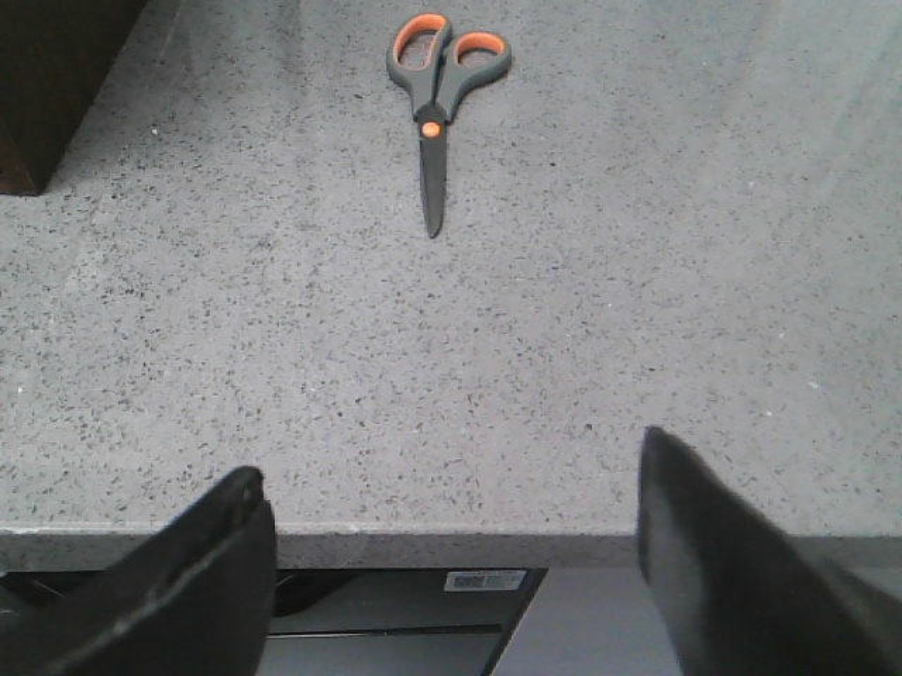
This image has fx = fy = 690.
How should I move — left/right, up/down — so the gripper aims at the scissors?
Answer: Left 1.1 centimeters, up 5.7 centimeters.
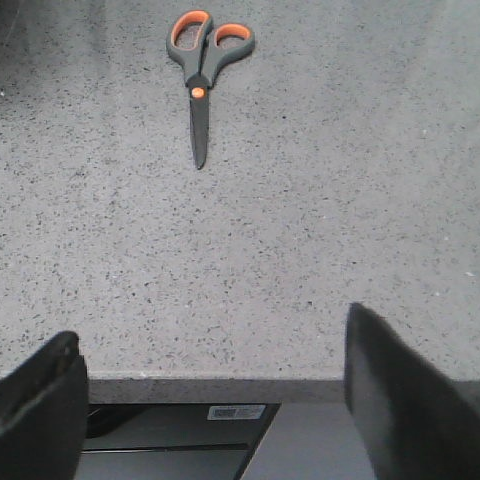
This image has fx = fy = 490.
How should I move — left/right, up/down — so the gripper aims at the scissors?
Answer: Left 1.1 centimeters, up 5.5 centimeters.
